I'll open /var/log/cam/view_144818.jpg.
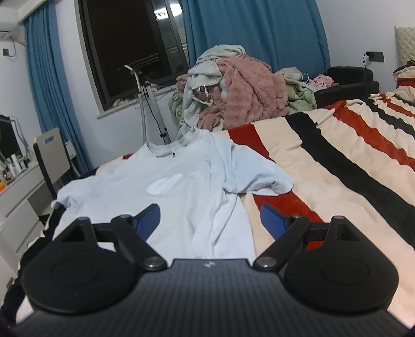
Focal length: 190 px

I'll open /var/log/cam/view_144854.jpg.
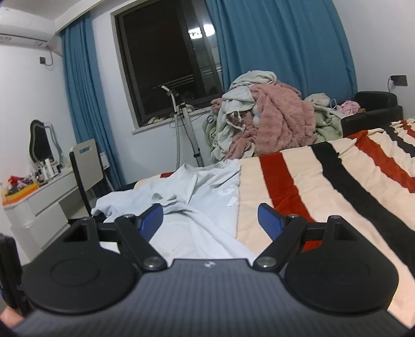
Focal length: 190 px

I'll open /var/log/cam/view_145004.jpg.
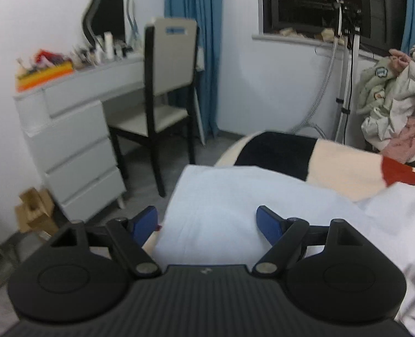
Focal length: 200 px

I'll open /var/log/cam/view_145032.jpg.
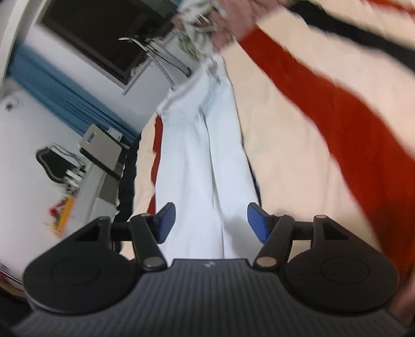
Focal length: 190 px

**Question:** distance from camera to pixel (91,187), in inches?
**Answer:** 49.8 inches

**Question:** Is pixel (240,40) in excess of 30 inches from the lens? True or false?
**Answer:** false

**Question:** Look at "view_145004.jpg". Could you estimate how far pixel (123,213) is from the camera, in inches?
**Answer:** 41.3 inches

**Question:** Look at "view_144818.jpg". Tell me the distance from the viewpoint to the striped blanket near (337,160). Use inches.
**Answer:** 15.9 inches

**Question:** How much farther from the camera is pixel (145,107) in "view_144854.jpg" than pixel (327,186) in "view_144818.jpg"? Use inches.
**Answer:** 63.2 inches

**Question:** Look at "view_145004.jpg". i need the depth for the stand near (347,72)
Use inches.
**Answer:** 31.0 inches

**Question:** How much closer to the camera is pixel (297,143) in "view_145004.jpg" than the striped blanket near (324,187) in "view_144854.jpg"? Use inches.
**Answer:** 7.4 inches

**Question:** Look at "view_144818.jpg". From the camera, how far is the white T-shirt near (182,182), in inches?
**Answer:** 17.9 inches

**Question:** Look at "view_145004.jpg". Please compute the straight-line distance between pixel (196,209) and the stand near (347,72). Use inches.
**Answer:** 43.4 inches

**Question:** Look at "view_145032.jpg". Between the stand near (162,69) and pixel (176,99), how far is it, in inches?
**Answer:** 39.2 inches

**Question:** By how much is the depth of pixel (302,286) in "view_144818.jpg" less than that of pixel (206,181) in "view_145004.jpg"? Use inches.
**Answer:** 5.0 inches

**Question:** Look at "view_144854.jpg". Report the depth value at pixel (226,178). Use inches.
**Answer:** 24.8 inches

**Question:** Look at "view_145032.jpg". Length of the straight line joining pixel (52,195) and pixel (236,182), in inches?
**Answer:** 67.8 inches

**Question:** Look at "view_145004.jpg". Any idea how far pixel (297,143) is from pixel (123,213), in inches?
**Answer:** 39.8 inches

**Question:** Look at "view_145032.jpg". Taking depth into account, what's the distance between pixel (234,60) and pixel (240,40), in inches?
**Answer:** 4.5 inches

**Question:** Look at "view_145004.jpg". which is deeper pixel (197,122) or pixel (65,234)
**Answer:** pixel (197,122)

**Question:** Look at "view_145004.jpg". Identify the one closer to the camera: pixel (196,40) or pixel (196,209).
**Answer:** pixel (196,209)

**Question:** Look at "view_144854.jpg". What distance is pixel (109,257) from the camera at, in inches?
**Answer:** 2.1 inches

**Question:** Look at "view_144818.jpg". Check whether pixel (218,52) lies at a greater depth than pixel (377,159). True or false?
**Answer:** true

